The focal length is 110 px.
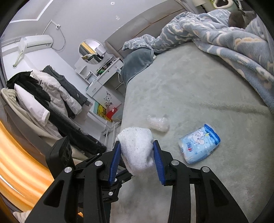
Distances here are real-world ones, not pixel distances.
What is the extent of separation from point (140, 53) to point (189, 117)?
2.905 ft

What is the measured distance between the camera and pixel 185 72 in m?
0.365

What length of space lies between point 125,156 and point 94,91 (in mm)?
1692

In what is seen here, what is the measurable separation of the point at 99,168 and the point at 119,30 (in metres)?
1.840

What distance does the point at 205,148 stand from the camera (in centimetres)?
14.3

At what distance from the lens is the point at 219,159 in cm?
12.3

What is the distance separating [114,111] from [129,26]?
145.2 cm

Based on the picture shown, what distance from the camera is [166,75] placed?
46.7 cm

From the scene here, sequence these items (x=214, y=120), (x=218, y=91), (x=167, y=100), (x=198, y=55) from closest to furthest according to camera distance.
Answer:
(x=214, y=120) → (x=218, y=91) → (x=167, y=100) → (x=198, y=55)

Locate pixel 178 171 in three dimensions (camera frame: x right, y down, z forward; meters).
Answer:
(0.030, 0.040, 0.065)

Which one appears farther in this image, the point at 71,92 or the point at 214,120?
the point at 71,92

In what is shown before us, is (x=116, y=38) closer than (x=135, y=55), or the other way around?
(x=135, y=55)

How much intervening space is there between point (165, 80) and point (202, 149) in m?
0.362

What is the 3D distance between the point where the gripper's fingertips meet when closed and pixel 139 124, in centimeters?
23.6

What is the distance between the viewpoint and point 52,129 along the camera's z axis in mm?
557

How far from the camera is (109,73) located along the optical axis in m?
1.476

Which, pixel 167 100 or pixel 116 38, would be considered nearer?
pixel 167 100

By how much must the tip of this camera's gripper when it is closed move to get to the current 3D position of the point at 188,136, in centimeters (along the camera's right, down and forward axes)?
(9.9, 0.4, 5.3)

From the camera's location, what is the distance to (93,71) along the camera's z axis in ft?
5.495

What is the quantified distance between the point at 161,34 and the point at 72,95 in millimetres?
1044

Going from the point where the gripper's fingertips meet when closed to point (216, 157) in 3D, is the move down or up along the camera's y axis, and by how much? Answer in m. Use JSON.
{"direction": "down", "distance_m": 0.035}

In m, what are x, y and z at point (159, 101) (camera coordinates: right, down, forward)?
(0.080, -0.051, 0.371)

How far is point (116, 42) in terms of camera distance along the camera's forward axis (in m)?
1.331

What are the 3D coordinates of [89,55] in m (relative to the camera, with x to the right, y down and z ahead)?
(-0.844, -1.070, 1.528)

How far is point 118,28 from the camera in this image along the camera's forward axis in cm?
130.3

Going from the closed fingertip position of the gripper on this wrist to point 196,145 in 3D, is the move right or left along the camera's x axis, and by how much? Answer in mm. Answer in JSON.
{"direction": "right", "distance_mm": 104}

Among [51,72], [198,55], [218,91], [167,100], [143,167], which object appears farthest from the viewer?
[51,72]
